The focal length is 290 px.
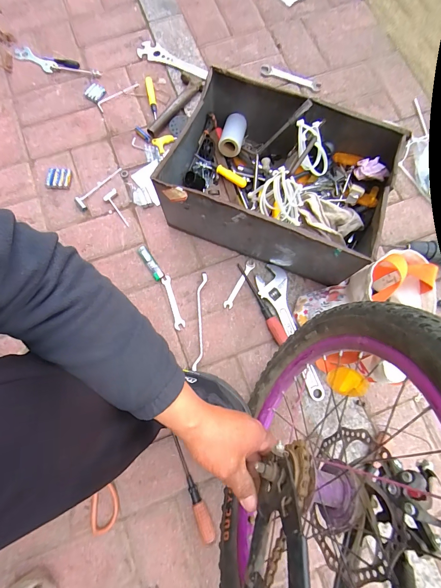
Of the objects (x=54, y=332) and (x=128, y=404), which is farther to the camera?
(x=128, y=404)

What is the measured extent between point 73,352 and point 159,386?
3.62 inches

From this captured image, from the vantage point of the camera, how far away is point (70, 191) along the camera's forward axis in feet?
2.266

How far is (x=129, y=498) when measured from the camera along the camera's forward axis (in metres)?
0.543

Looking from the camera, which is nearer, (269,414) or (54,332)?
(54,332)

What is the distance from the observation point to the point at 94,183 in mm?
695

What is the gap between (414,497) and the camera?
0.276 m

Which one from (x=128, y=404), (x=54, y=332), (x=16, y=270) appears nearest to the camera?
(x=16, y=270)

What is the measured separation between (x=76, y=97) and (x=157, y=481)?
92.2 cm

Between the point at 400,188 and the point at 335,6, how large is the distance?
0.548 metres

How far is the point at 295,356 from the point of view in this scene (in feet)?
1.564

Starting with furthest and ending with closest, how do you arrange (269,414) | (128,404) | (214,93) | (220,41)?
(220,41) > (214,93) > (269,414) > (128,404)

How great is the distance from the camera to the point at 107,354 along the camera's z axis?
0.284 meters

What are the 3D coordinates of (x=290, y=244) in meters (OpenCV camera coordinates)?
(0.128, -0.091, 0.535)

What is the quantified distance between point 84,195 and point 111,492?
62.8cm

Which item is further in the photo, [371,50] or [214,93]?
[371,50]

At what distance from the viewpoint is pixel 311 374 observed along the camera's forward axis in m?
0.588

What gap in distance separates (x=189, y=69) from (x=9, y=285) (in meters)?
0.816

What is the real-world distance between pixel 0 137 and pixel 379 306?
0.916m

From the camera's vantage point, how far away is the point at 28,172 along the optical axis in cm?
70.2

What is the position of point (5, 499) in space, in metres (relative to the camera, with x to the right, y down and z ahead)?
(-0.143, 0.137, 0.194)

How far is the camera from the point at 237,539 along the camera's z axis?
0.419 metres

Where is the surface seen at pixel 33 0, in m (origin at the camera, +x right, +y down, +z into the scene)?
(-0.527, -0.827, 0.818)
